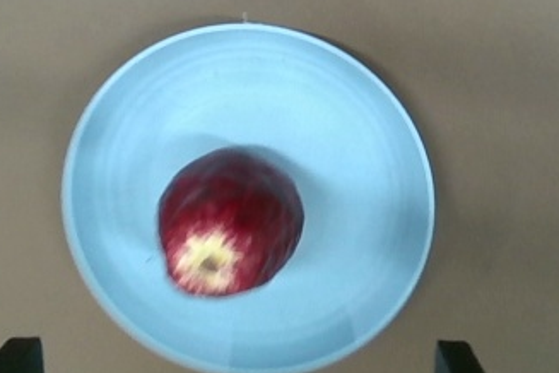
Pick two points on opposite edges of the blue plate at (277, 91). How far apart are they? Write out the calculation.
Real size ≈ 19.8 cm
Opposite edges: (62, 200), (433, 200)
Apparent size = 433 - 62 = 371 px
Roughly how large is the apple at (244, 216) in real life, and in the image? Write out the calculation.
Real size ≈ 7.3 cm
Opposite edges: (159, 238), (300, 203)
Apparent size = √((300 - 159)² + (238 - 203)²) = 145 px
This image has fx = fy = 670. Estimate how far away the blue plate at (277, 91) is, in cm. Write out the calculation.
Depth = focal length · real size / apparent size = 670 · 19.8 / 371 = 35.8 cm
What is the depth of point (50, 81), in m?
0.371
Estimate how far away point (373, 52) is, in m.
0.356
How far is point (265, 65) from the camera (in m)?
0.354
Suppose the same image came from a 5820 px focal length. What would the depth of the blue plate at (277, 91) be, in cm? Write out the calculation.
Depth = focal length · real size / apparent size = 5820 · 19.8 / 371 = 310.6 cm
